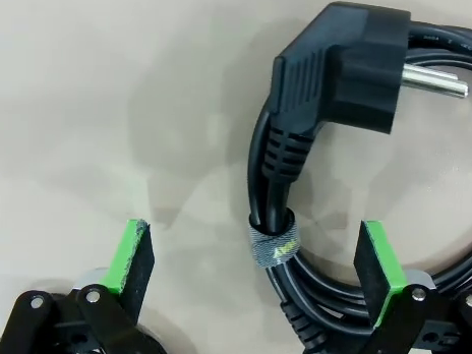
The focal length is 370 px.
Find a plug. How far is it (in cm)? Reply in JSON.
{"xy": [343, 71], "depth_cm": 9.7}
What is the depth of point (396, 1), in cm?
11.8
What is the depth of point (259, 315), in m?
0.175
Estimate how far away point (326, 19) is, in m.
0.098
